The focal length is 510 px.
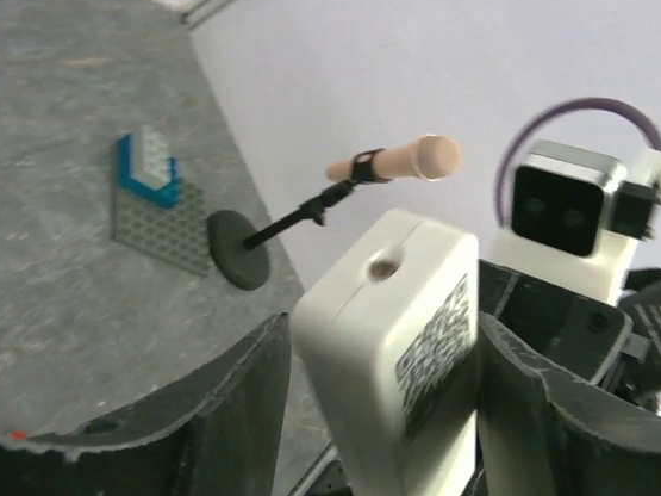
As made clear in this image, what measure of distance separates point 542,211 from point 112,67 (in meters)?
0.603

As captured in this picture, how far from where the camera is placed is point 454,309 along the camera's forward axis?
0.112 m

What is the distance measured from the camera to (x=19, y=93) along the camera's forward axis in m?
0.518

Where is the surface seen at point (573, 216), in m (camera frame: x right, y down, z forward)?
(0.102, -0.013, 0.206)

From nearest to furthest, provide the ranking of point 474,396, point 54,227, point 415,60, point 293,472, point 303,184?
point 474,396, point 54,227, point 293,472, point 415,60, point 303,184

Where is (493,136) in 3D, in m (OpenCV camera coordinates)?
(0.249, -0.170, 0.761)

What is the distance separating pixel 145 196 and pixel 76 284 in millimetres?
139

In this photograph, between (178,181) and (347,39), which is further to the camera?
(347,39)

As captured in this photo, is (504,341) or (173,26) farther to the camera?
(173,26)

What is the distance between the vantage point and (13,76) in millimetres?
519

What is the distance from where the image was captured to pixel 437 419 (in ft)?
0.400

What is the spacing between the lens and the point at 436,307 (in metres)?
0.106

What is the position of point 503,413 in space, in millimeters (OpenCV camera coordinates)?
(36, 34, 103)

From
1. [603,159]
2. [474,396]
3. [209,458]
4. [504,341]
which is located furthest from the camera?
[603,159]

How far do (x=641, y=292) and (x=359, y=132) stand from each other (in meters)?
0.627

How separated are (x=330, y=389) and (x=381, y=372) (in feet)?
0.047

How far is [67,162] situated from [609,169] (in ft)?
1.631

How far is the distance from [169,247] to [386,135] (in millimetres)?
397

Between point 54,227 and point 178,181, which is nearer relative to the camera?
point 54,227

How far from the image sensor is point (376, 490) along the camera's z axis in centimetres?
12.8

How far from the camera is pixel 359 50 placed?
2.713ft

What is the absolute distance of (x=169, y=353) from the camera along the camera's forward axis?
53.4 cm

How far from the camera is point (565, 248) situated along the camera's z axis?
21.7 centimetres
